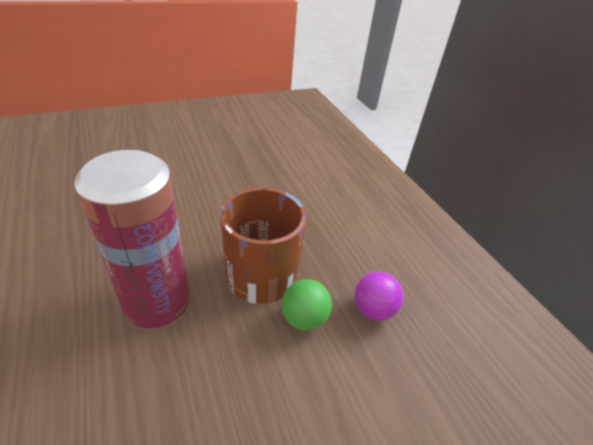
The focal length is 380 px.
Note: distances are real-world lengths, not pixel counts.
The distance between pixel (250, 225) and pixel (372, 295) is 124 mm.
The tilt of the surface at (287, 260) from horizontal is 89°.
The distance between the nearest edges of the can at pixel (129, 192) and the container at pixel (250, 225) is 32 mm.
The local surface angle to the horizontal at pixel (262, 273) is 89°.
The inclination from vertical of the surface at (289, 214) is 0°.
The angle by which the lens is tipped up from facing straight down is 48°.
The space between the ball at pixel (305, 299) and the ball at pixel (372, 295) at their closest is 22 mm.
